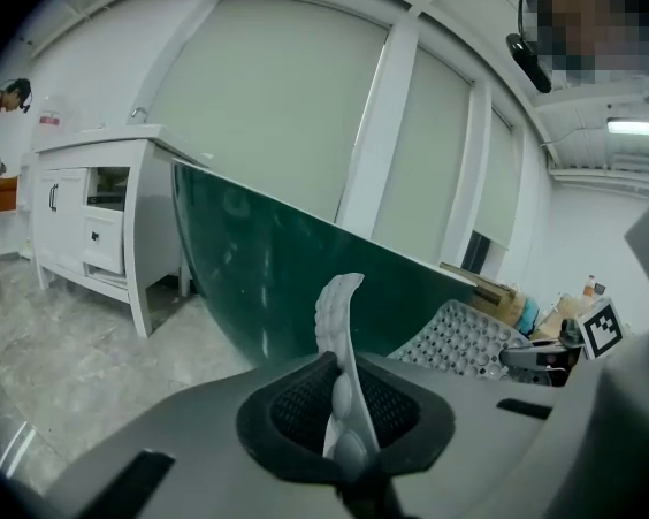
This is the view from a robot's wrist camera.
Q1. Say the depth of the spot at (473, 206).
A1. 1.172 m

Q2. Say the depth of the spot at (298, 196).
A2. 1.167 m

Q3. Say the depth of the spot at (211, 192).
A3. 0.261 m

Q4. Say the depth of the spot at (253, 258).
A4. 0.289 m

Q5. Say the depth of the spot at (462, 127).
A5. 1.168 m

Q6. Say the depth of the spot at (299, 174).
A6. 1.143 m

